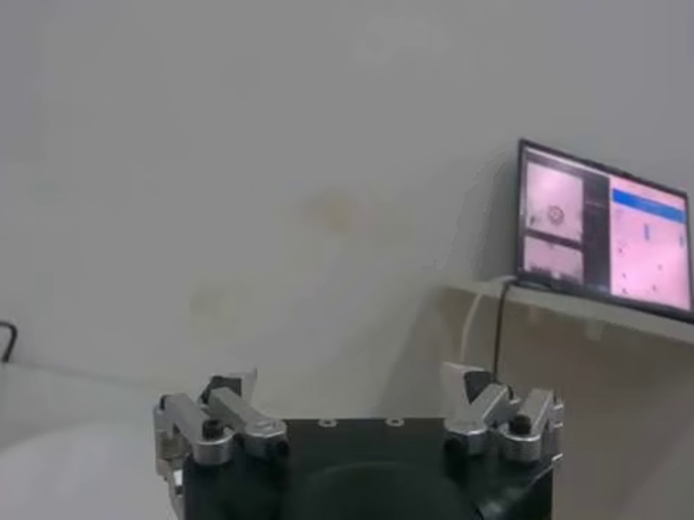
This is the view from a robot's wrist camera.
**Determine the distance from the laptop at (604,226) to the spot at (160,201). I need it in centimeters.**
Roughly 72 cm in a straight line.

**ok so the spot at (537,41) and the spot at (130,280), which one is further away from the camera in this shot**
The spot at (537,41) is deeper.

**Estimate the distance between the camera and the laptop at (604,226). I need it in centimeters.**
Its depth is about 81 cm.

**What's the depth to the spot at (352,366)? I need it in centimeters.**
The spot at (352,366) sits about 76 cm away.

